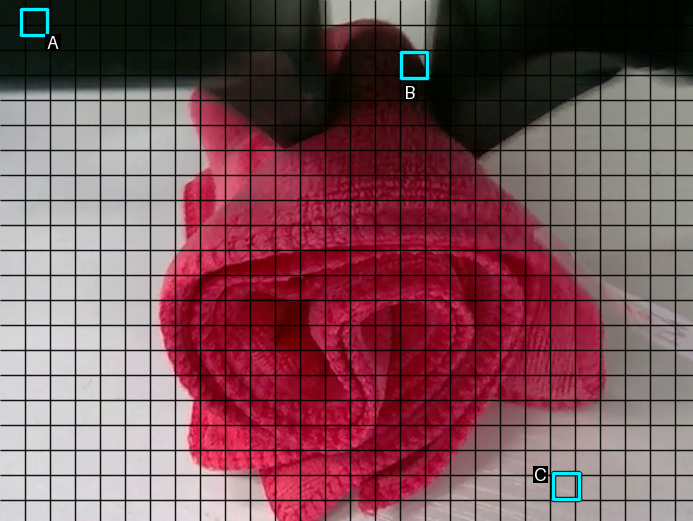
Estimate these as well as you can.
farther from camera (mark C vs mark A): mark C
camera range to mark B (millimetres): 107
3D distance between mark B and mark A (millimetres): 84
